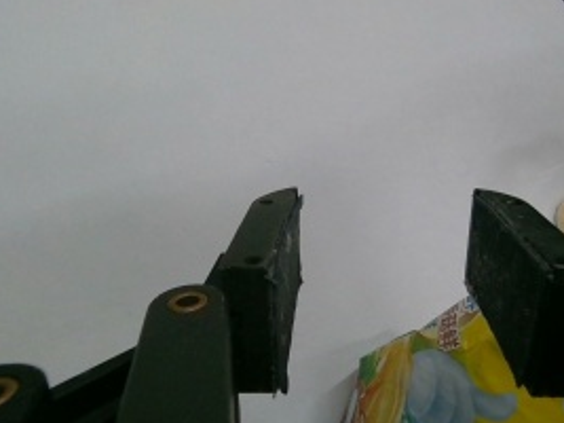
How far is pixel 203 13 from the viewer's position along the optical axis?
309 mm

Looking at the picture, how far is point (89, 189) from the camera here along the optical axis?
223 millimetres

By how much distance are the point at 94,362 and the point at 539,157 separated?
351 millimetres

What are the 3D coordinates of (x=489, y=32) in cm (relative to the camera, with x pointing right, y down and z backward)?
(20.5, -17.7, -43.4)

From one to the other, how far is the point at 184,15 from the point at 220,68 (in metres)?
0.05

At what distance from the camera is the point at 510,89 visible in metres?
0.39

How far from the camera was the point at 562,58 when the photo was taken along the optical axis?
464mm

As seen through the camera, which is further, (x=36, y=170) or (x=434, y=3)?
(x=434, y=3)

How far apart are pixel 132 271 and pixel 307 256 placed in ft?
0.28

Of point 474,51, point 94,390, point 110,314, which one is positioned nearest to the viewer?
point 94,390

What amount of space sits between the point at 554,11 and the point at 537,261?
581 millimetres

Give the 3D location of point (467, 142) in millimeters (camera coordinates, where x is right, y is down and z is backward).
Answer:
(142, -53, -336)

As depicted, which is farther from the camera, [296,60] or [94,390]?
[296,60]

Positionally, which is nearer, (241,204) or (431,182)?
(241,204)

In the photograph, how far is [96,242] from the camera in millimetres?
211

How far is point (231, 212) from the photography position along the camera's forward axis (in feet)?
0.79

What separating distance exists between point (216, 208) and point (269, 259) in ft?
0.53

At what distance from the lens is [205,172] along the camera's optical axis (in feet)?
0.81

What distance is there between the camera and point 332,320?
22.7cm

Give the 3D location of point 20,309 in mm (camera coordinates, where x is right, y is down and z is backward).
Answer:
(-100, 38, -189)

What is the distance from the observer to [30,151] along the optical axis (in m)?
0.22

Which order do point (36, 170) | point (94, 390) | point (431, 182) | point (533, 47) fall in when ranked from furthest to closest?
1. point (533, 47)
2. point (431, 182)
3. point (36, 170)
4. point (94, 390)

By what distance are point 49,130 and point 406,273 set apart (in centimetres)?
19.6
